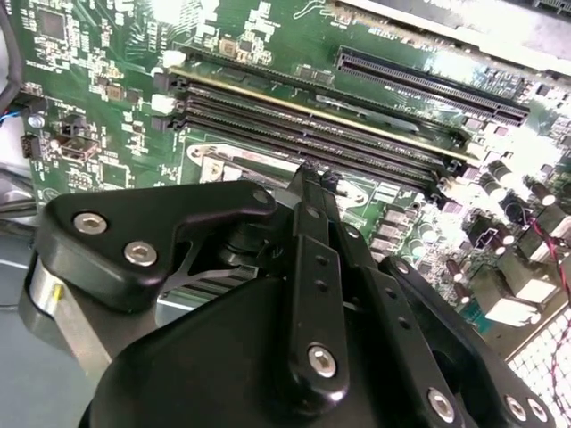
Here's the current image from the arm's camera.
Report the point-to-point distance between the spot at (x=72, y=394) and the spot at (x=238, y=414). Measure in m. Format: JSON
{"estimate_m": 0.189}
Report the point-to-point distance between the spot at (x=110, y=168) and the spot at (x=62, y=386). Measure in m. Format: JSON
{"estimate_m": 0.125}
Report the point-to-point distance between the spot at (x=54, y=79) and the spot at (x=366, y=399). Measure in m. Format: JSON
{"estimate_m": 0.200}
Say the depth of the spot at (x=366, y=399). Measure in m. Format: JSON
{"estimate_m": 0.067}
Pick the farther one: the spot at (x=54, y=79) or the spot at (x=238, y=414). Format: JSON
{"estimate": "spot at (x=54, y=79)"}
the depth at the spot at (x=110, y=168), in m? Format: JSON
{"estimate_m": 0.204}
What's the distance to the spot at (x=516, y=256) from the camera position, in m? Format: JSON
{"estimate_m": 0.202}
